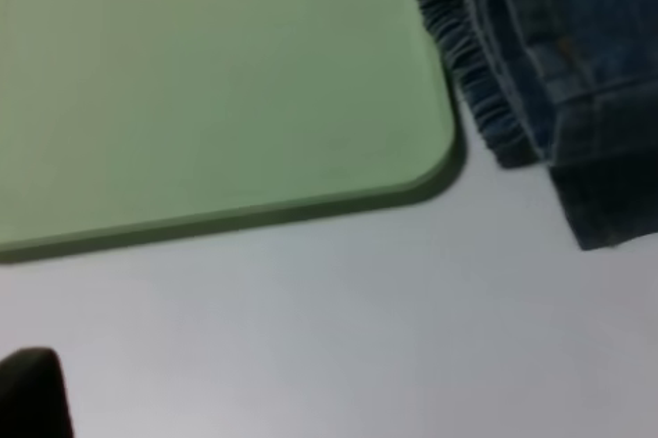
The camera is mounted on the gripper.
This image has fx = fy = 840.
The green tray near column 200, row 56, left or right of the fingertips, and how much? Looks like 83 millimeters to the left.
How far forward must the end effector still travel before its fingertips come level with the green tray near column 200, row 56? 279 millimeters forward.
